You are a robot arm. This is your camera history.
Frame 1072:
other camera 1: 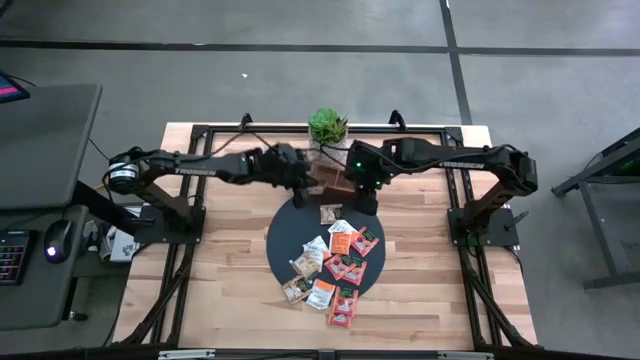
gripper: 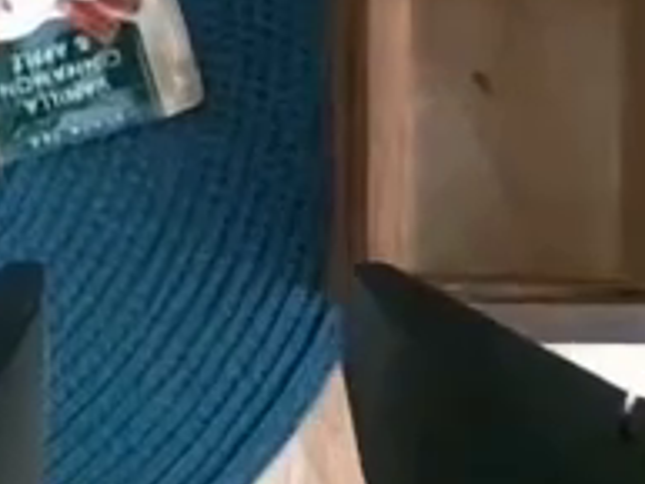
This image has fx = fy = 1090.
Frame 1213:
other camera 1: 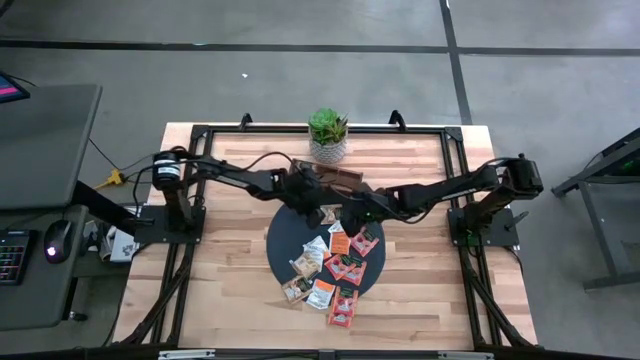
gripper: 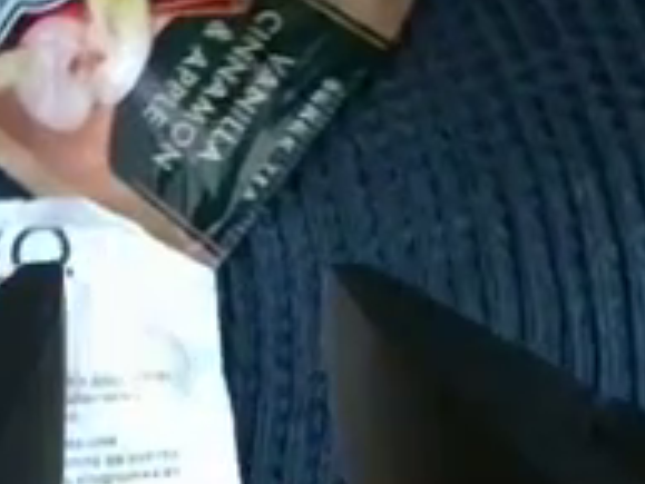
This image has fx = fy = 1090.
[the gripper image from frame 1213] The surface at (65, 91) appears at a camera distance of 18.2 centimeters.
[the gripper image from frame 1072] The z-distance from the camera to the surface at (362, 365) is 10.3 centimeters.
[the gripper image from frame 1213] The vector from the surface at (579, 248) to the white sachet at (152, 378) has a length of 6.8 centimeters.
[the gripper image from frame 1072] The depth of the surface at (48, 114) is 26.5 centimeters.
